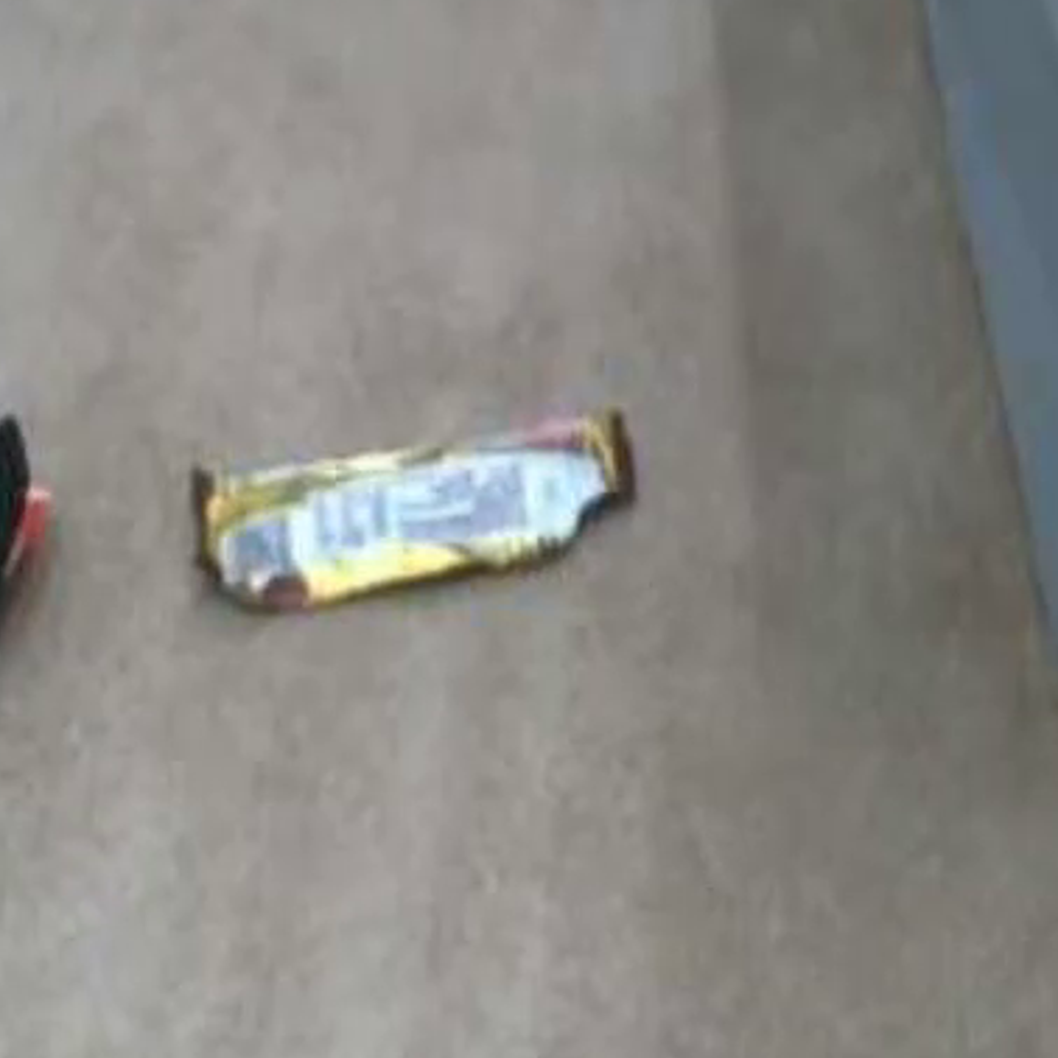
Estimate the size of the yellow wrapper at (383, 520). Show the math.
Real size ~ 20.1 cm
Opposite edges: (200, 548), (632, 482)
Apparent size = sqrt((632 - 200)**2 + (548 - 482)**2) = 437 px
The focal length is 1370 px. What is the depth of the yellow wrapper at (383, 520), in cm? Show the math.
Depth = focal length * real size / apparent size = 1370 * 20.1 / 437 = 63.0 cm
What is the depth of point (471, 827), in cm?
54.0
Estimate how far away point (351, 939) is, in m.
0.52
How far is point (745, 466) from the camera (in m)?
0.64
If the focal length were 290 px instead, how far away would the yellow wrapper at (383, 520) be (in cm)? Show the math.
Depth = focal length * real size / apparent size = 290 * 20.1 / 437 = 13.3 cm
